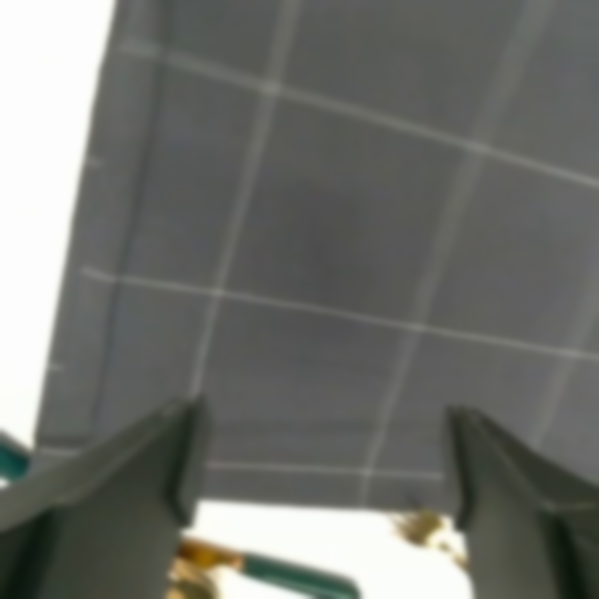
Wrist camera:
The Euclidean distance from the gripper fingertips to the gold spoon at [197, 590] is 218 mm.
